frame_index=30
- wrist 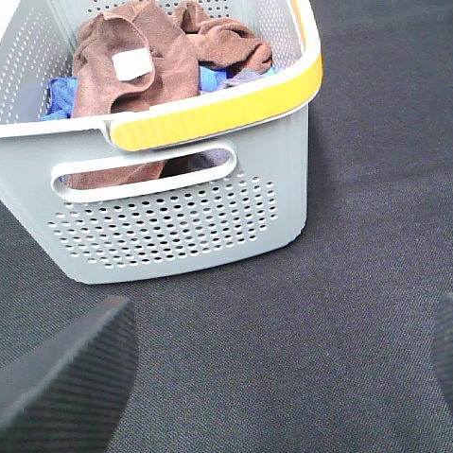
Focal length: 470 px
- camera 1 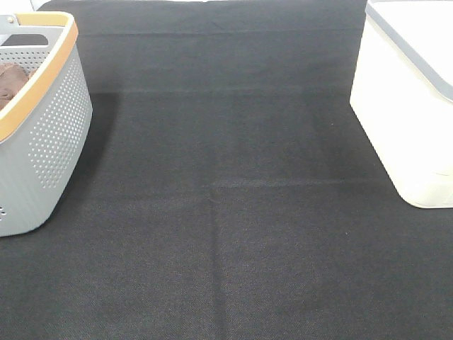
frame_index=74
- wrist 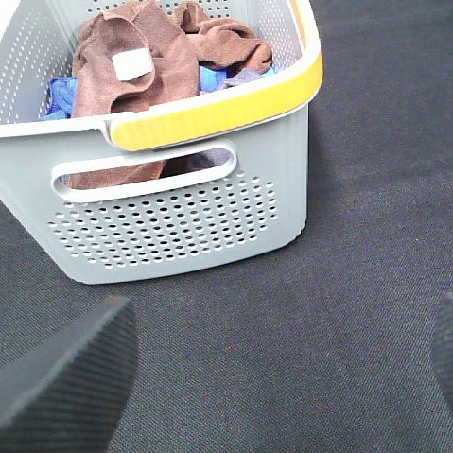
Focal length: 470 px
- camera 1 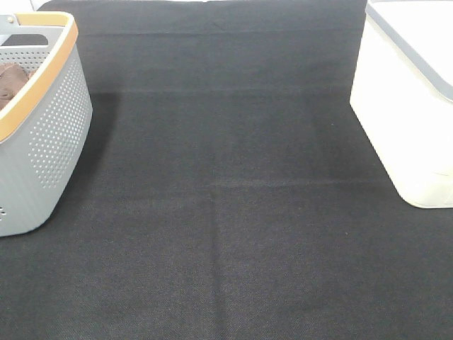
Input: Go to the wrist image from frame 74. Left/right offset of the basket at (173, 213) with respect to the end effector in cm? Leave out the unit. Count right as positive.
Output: -8.1
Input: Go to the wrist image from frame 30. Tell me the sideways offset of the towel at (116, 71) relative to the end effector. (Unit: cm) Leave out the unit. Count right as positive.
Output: -15.9
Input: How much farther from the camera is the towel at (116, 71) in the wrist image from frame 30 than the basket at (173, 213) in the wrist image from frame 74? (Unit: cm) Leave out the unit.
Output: 10.8
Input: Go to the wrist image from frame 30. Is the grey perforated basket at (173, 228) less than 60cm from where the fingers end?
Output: yep
